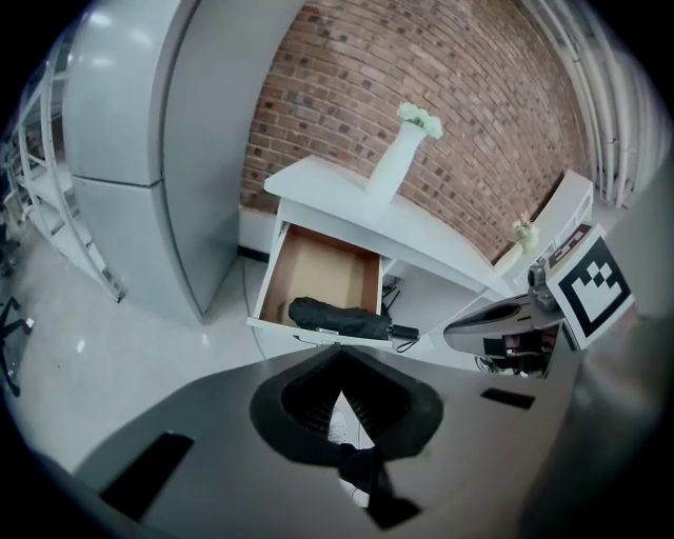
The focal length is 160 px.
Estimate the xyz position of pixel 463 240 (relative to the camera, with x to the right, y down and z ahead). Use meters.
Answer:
(0.751, -0.162, 0.814)

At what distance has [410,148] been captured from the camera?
36.3cm

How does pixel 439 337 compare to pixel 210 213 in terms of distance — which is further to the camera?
pixel 439 337

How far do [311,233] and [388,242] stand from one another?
0.777 feet

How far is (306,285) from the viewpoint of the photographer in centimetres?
45.7

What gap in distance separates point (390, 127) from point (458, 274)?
28.16 inches

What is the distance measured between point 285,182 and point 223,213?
21.79 inches

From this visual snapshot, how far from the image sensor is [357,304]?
0.493m

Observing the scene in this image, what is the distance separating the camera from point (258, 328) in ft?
2.408

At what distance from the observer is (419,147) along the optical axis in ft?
2.140

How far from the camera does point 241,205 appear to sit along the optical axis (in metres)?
0.825

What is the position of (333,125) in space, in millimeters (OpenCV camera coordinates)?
(-28, -650, 588)

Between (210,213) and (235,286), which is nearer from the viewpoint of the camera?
(210,213)

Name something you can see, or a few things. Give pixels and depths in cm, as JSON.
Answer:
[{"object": "drawer", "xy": [319, 268], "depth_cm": 48.9}, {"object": "umbrella", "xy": [337, 318], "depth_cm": 35.3}]

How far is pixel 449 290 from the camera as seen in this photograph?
0.737m

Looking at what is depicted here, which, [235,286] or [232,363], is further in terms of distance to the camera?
[235,286]

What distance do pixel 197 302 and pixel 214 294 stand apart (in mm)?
183

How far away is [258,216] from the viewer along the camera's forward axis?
2.743 ft
